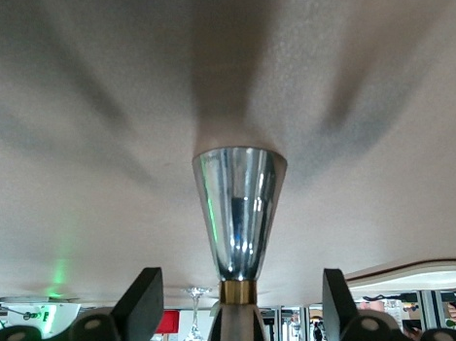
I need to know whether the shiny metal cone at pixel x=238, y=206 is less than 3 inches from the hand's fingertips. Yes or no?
Yes

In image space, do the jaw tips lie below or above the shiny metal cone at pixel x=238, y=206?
Below

